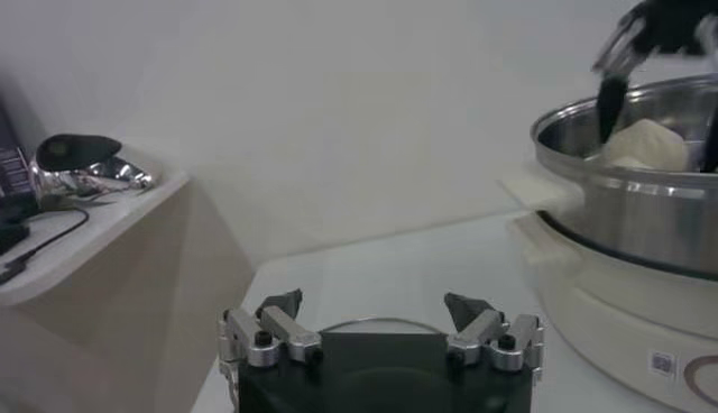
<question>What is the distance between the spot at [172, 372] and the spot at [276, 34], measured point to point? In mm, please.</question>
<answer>783 mm.</answer>
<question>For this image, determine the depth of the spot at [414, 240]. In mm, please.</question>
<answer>649 mm.</answer>
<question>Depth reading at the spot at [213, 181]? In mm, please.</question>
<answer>666 mm.</answer>
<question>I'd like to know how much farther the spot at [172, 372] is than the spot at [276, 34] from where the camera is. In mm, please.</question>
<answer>299 mm.</answer>
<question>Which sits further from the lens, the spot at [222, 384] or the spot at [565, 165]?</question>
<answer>The spot at [222, 384].</answer>
